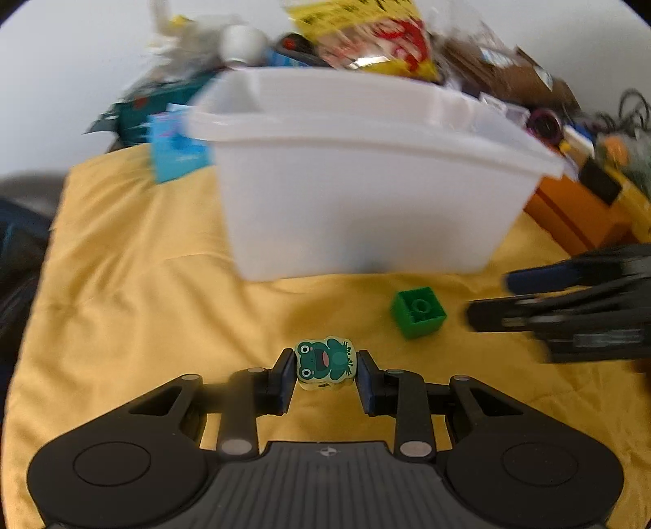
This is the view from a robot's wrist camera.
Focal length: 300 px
**Question:** Range to the spot at pixel (230, 48)? Report lengths in millimetres. Reply in plain English.
**Answer:** It's 383 millimeters away.

**Question:** Depth estimate for the spot at pixel (380, 389), please. Report lengths in millimetres. Reply in plain English.
**Answer:** 101 millimeters, roughly.

**Question:** Could you estimate how far the spot at pixel (217, 86) is from the camera? Report lengths in millimetres. Reply in plain English.
**Answer:** It's roughly 178 millimeters from the lens.

**Question:** Identify whichever of the spot at pixel (441, 160) and the spot at pixel (198, 294) lies farther from the camera. Reply in plain English.
**Answer:** The spot at pixel (198, 294) lies farther out.

